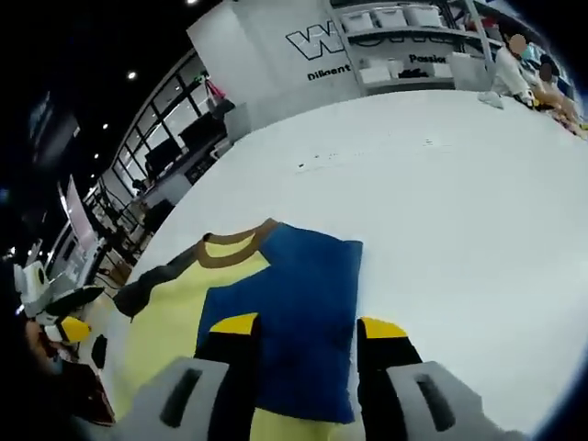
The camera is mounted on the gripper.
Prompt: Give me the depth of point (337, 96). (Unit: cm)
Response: Approx. 193.9 centimetres

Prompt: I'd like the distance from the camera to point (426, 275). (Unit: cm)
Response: Approx. 12.7 centimetres

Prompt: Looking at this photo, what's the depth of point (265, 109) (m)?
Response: Approx. 2.063 metres

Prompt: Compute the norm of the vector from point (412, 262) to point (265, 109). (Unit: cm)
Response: Approx. 253.0 centimetres

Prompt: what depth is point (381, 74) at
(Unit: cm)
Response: Approx. 124.2 centimetres

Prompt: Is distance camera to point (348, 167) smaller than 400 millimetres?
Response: Yes

